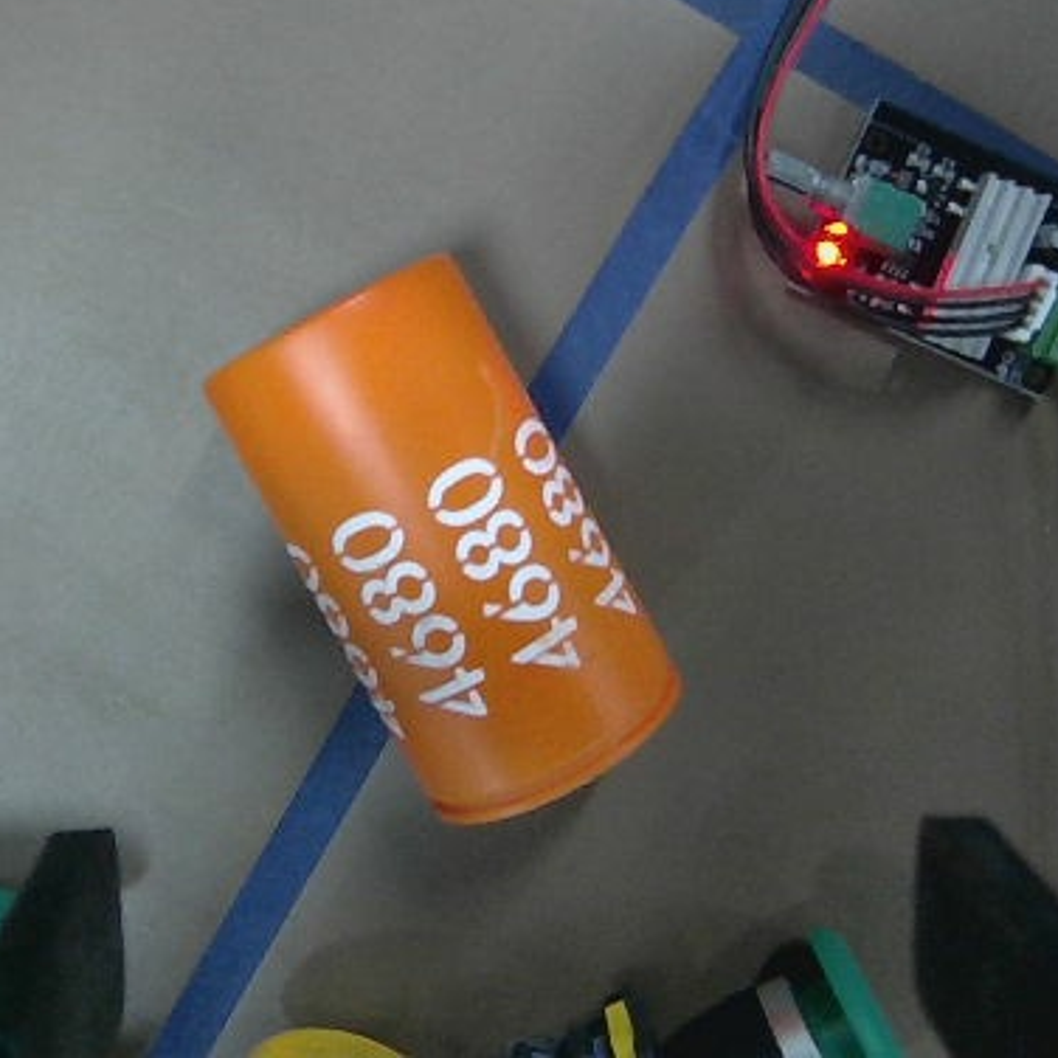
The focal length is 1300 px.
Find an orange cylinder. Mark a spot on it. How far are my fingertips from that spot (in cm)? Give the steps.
Where the fingertips would meet: pixel (505, 855), depth ≈ 16.0 cm
Orange cylinder: pixel (448, 550), depth ≈ 19.2 cm
Ahead = object depth - fingertip depth = 19.2 - 16.0 = 3.2 cm
Right of the fingertips ≈ -0.6 cm
Down from the fingertips ≈ -3.4 cm
Total distance = sqrt(ahead^2 + right^2 + down^2) = sqrt(3.2^2 + (-0.6)^2 + (-3.4)^2) = 4.7 cm
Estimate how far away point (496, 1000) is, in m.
0.241
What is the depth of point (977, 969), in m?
0.129
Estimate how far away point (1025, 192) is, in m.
0.225
